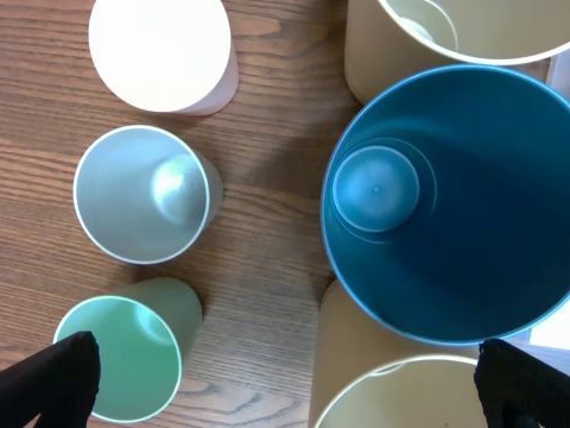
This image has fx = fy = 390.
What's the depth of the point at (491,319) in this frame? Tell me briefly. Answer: Around 0.133 m.
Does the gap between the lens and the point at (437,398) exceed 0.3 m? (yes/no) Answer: No.
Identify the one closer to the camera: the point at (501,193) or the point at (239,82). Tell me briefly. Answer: The point at (501,193), by the look of it.
